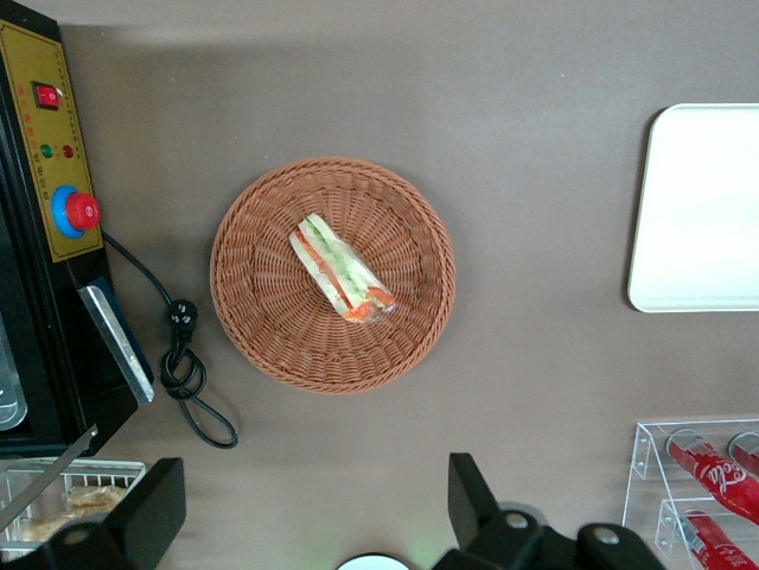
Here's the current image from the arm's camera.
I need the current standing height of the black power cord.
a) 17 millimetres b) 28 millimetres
b)
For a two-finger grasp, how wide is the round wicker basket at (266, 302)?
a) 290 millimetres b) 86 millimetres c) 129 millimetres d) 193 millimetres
a)
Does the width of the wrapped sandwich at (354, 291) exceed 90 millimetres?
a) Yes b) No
b)
